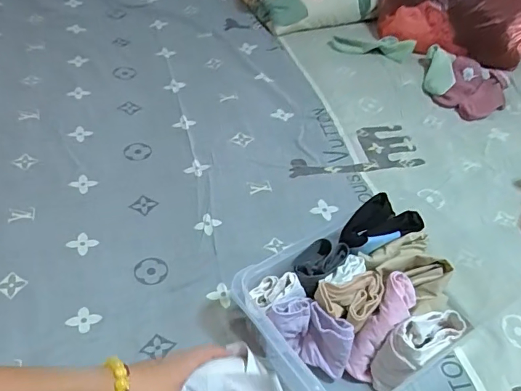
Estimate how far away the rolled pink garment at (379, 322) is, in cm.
58.9
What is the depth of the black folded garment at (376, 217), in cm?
63.9
